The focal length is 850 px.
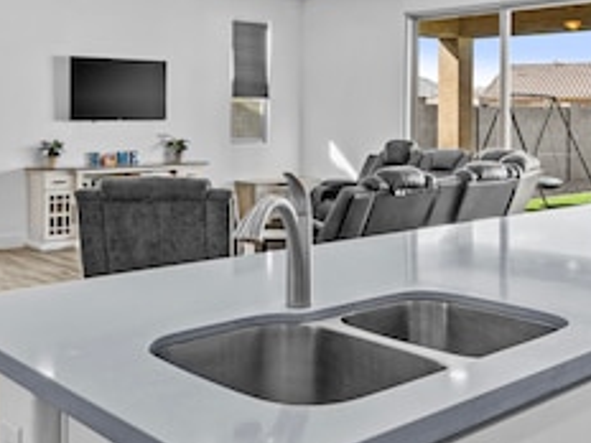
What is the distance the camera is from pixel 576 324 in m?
1.61

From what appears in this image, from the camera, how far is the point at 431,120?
8.95 meters

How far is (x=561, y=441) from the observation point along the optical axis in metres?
1.41

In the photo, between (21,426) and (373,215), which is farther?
(373,215)

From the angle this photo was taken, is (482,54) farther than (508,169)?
Yes

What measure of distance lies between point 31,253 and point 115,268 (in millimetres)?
2983

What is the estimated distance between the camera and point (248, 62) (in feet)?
30.9

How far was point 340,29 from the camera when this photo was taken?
937 centimetres

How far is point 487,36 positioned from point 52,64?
4251 mm

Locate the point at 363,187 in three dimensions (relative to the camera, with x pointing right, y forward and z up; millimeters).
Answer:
(386, 4852, 206)

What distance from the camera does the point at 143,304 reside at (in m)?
1.74

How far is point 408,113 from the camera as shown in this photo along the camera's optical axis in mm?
8903

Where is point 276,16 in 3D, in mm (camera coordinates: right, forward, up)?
(-221, 9530, 2361)

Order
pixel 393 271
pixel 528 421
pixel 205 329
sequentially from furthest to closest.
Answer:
pixel 393 271
pixel 205 329
pixel 528 421

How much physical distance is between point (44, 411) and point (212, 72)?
310 inches

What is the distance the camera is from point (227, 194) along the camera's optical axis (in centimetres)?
458

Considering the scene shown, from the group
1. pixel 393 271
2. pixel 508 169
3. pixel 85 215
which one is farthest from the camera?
pixel 508 169

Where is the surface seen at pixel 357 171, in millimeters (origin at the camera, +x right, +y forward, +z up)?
(676, 9174, 555)

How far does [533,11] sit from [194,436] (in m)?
7.52

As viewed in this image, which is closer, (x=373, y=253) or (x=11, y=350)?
(x=11, y=350)

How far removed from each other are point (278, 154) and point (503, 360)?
852 centimetres

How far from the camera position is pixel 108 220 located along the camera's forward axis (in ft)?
15.4

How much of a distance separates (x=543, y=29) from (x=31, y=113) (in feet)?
15.9
